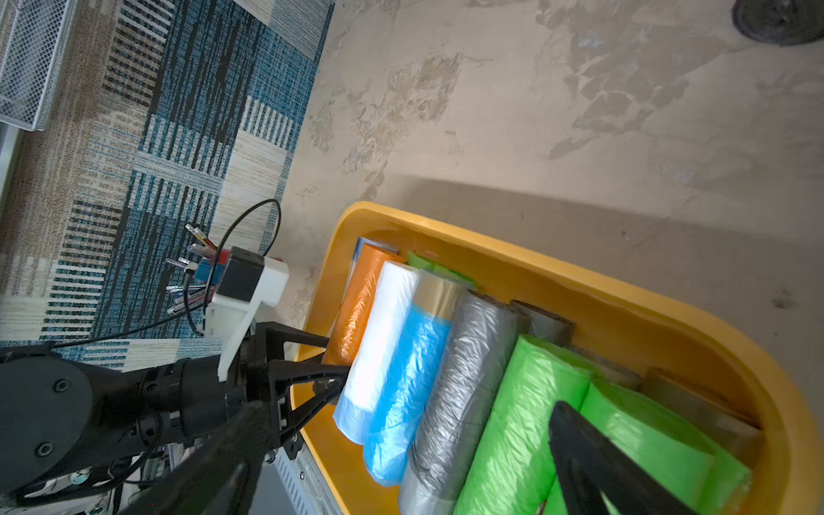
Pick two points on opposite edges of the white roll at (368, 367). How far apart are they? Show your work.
Actual span ≈ 14.8 cm
Edges: (346, 436), (403, 265)
Span in the image = √((403 - 346)² + (436 - 265)²) = 180 px
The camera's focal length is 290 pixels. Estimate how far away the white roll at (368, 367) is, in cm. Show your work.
Distance from the camera = focal length · actual span / span in the image = 290 · 14.8 / 180 = 23.8 cm
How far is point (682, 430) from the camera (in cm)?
12.8
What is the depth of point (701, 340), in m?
0.131
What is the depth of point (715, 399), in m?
0.141
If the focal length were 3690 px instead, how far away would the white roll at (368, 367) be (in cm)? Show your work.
Distance from the camera = focal length · actual span / span in the image = 3690 · 14.8 / 180 = 303.4 cm
